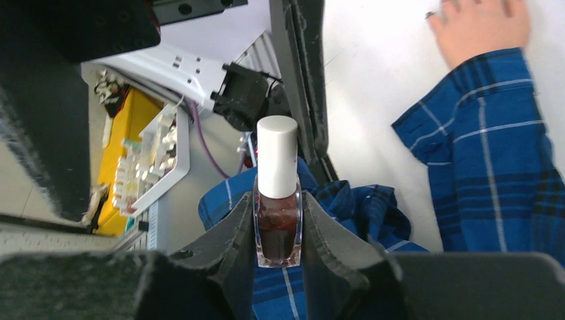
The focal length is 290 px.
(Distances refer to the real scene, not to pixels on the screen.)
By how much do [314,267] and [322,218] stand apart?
0.02m

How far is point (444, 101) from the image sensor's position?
32.3 centimetres

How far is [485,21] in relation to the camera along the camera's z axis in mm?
312

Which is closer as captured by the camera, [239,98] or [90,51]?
[90,51]

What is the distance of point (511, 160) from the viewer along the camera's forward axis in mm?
246

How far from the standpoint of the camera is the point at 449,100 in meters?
0.32

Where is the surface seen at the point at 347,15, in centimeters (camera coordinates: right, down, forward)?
(11.8, -27.1, 52.5)

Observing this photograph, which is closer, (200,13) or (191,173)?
(200,13)

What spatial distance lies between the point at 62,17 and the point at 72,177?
0.07m

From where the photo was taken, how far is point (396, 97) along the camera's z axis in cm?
39.4

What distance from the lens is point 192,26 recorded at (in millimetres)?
675

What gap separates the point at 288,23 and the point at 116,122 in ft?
10.38

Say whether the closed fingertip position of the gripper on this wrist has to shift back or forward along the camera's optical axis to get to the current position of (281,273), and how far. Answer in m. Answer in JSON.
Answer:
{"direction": "forward", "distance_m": 0.112}

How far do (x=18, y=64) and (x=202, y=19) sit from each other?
2.164 ft

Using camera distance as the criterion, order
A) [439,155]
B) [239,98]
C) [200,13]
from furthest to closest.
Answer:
[239,98], [439,155], [200,13]

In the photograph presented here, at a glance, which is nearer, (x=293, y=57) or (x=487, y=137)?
(x=293, y=57)

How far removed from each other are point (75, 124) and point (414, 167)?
332 mm

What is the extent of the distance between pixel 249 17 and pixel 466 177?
1.977 feet

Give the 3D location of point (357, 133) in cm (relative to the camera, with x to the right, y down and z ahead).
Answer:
(10.7, -4.1, 41.4)

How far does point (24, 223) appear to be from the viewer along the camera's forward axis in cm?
203.8

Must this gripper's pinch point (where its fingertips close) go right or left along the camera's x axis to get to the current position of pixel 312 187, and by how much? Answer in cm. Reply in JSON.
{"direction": "right", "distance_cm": 2.8}

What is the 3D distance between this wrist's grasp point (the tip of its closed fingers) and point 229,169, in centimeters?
45.7

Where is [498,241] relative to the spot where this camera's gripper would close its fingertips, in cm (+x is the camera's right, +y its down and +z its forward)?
(17.7, 4.7, 8.3)

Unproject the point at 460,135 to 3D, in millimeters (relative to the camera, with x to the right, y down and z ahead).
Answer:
(174, -27, 281)

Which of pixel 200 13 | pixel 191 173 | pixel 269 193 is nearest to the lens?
pixel 269 193

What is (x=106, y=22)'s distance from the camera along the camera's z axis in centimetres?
12.1

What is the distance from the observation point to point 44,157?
0.290ft
